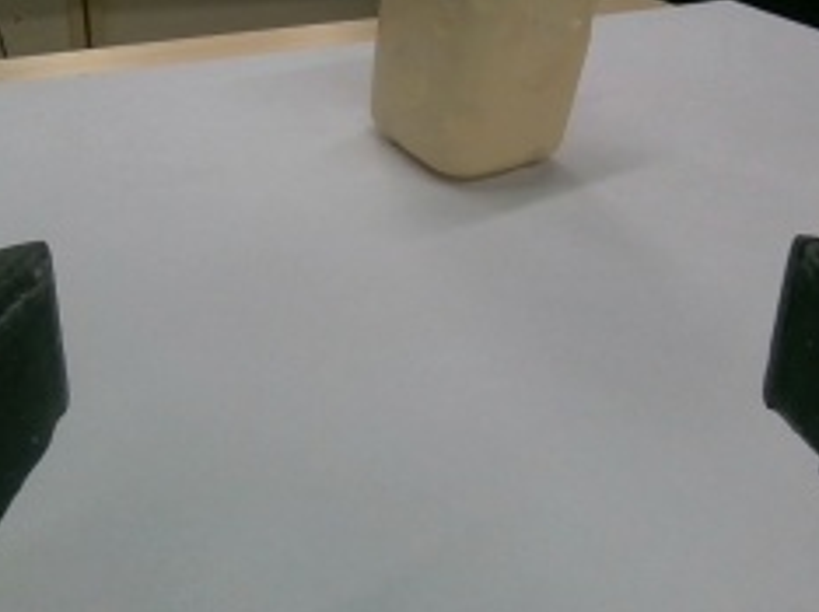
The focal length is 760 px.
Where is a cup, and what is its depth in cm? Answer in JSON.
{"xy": [484, 12], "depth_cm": 31.5}
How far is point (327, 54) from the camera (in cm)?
49.8
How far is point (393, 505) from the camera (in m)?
0.207
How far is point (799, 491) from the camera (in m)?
0.223
